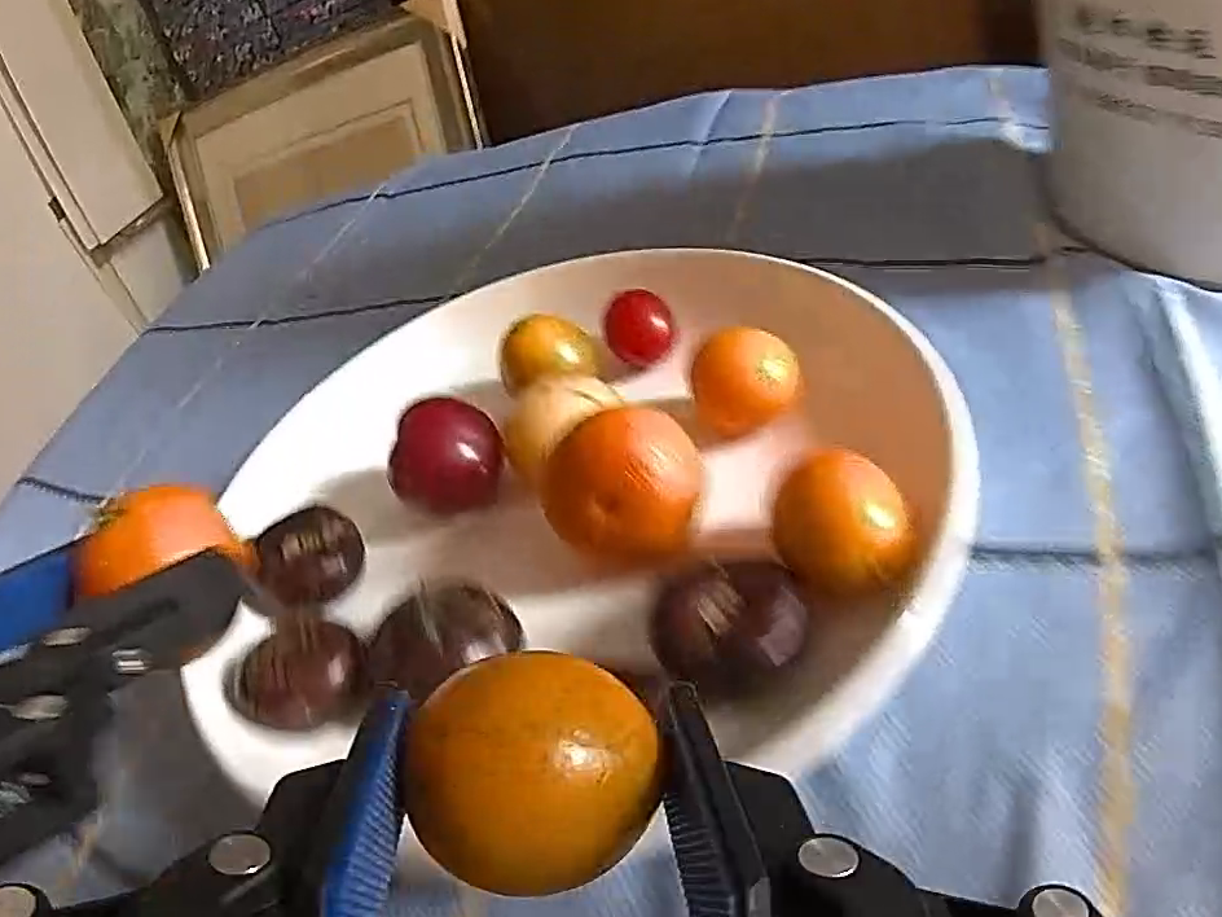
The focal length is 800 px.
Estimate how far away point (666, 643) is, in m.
0.193
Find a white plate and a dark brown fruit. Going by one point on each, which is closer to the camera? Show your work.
White plate: pixel (880, 396), depth ≈ 23.3 cm
Dark brown fruit: pixel (729, 630), depth ≈ 18.7 cm
Compare the depths: 18.7 < 23.3
Closer: dark brown fruit
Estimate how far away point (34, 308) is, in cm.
117.8
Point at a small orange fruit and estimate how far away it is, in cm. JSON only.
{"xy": [838, 518], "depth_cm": 18.7}
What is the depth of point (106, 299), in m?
1.307
